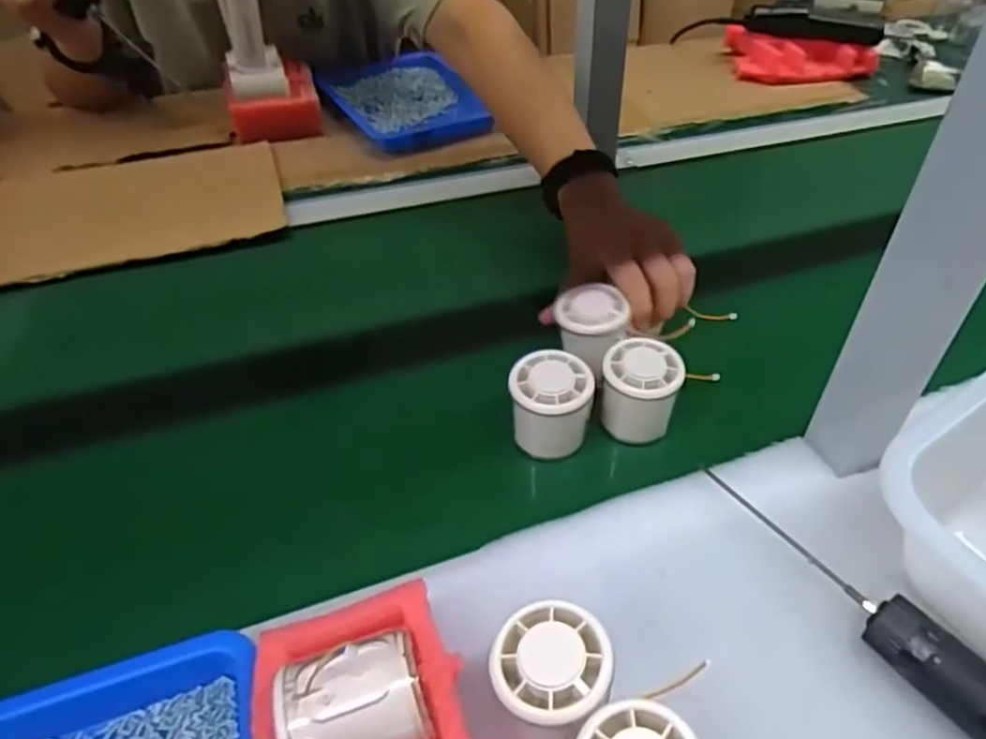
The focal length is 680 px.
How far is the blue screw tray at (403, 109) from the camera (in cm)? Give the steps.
Edges: (315, 75), (493, 129)
Actual size ≈ 23.6 cm
Size in the image = √((493 - 315)² + (129 - 75)²) = 186 px
Depth = focal length · actual size / size in the image = 680 · 23.6 / 186 = 86.3 cm
